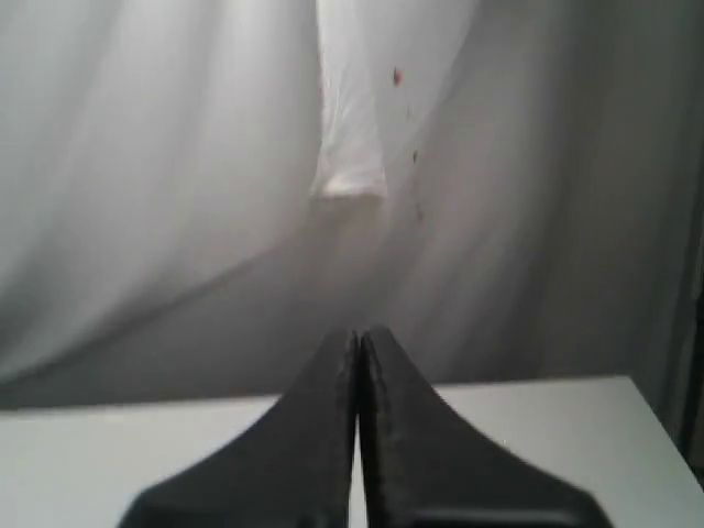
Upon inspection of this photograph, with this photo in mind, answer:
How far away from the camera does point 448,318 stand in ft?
3.286

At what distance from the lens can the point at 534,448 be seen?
61.4 centimetres

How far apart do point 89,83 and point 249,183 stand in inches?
10.54

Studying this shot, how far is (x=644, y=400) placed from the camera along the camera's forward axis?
0.661 m

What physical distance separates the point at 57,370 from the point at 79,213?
333mm

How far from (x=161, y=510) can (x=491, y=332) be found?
100.9 centimetres

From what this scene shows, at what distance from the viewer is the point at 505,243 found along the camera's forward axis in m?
0.934

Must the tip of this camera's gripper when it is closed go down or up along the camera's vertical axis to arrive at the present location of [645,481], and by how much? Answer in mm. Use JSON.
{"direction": "down", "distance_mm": 213}

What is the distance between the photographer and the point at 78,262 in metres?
0.915

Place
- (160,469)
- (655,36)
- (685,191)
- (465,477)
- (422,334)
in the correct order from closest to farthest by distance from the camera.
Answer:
1. (465,477)
2. (160,469)
3. (655,36)
4. (685,191)
5. (422,334)

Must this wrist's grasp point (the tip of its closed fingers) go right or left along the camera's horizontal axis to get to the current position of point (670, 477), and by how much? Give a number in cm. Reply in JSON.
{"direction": "right", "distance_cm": 32.6}

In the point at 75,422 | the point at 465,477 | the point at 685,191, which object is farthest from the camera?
the point at 685,191

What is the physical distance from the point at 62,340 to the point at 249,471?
106.3 centimetres

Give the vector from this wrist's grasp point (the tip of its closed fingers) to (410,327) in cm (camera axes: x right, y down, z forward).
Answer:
(11.1, 12.7, 89.4)

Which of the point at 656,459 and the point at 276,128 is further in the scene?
the point at 276,128

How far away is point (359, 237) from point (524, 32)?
40.5 cm

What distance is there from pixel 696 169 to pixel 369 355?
94.6cm

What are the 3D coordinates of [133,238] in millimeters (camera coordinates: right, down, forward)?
(-360, -5, 902)

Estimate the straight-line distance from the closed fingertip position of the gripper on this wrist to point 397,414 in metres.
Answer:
0.042

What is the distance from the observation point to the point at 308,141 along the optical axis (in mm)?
852

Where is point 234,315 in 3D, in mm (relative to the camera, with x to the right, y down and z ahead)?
(-211, 134, 985)

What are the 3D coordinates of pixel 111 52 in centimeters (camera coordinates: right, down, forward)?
(-34.5, -27.3, 78.9)

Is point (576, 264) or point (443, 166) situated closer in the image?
point (443, 166)

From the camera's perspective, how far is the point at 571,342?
101.3cm

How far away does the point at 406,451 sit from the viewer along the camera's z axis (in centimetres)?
6.8

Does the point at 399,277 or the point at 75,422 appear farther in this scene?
the point at 399,277

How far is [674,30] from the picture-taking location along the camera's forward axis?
785mm
